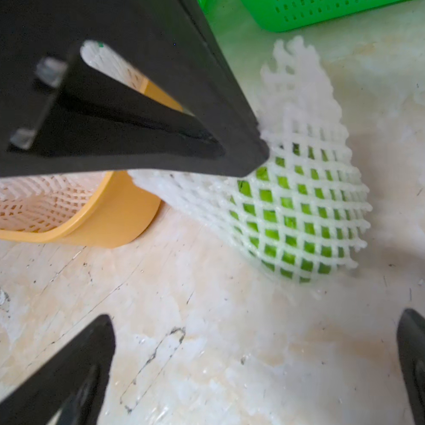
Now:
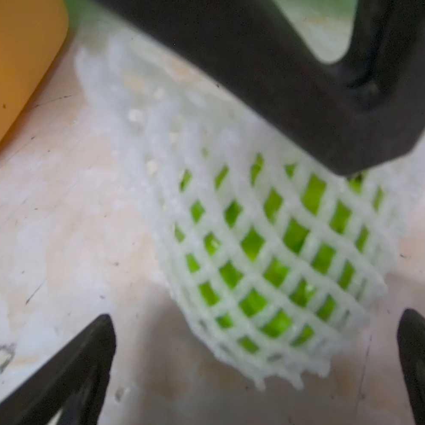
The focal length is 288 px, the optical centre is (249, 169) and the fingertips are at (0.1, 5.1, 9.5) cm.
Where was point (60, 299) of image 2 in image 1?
[204, 301]
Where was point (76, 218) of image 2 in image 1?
[205, 249]
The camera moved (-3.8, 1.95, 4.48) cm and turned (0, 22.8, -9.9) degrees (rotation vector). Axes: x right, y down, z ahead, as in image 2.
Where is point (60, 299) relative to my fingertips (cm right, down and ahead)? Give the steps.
In image 1: (204, 301)
Lens distortion: small, but non-square pixels can throw off triangulation
Depth by eye ~ 11.7 cm
Right of the camera ~ -7.7 cm
Down from the camera ~ 4.9 cm
Offset = (right, down, depth) - fingertips = (-7.7, 4.9, 11.7) - (0.1, 5.1, 9.5) = (-7.8, -0.2, 2.2) cm
Between the fingers? no
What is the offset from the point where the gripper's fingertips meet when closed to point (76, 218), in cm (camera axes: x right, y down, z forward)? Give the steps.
In image 1: (205, 249)
Lens distortion: small, but non-square pixels can throw off triangulation
Depth by eye ~ 13.3 cm
Right of the camera ~ -8.0 cm
Down from the camera ~ 2.1 cm
Offset = (right, down, depth) - fingertips = (-8.0, 2.1, 13.3) - (0.1, 5.1, 9.5) = (-8.1, -3.0, 3.8) cm
Between the fingers? no
